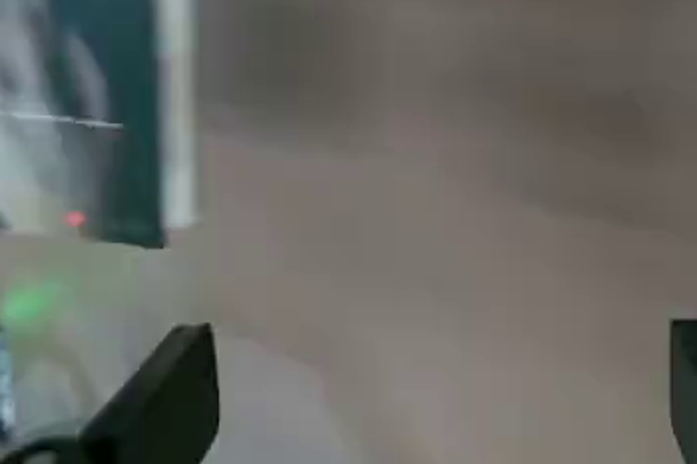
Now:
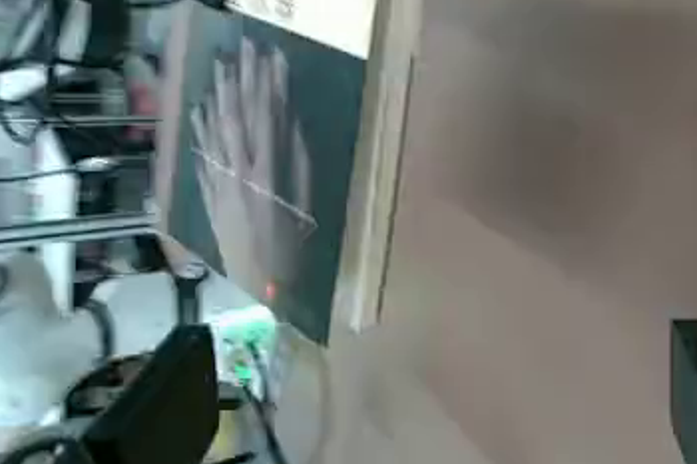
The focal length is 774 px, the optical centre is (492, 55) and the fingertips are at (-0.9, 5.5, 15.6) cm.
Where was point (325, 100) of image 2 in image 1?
out of view
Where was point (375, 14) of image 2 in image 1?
out of view
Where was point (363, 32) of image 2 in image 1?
out of view
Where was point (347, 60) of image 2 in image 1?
out of view
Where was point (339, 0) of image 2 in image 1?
out of view
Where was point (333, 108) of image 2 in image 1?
[116, 2]
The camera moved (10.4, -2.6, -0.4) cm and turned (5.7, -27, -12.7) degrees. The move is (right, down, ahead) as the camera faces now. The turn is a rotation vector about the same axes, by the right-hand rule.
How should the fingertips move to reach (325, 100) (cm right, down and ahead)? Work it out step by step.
Same point in image 1: out of view, so can't triangulate
Depth by eye ≈ 40.2 cm
Right of the camera = (x - centre x) · depth / focal length = (325 - 492) · 40.2 / 774 = -8.7 cm
Down from the camera = (y - centre y) · depth / focal length = (100 - 55) · 40.2 / 774 = 2.3 cm
From the fingertips = (right, down, depth) - fingertips = (-8.7, 2.3, 40.2) - (-0.9, 5.5, 15.6) = (-7.8, -3.2, 24.6) cm
Between the fingers? no
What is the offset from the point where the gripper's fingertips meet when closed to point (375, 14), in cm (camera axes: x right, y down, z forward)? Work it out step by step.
Same point in image 1: out of view, so can't triangulate
Depth by eye ≈ 38.4 cm
Right of the camera = (x - centre x) · depth / focal length = (375 - 492) · 38.4 / 774 = -5.8 cm
Down from the camera = (y - centre y) · depth / focal length = (14 - 55) · 38.4 / 774 = -2.0 cm
From the fingertips = (right, down, depth) - fingertips = (-5.8, -2.0, 38.4) - (-0.9, 5.5, 15.6) = (-4.9, -7.5, 22.8) cm
Between the fingers? no
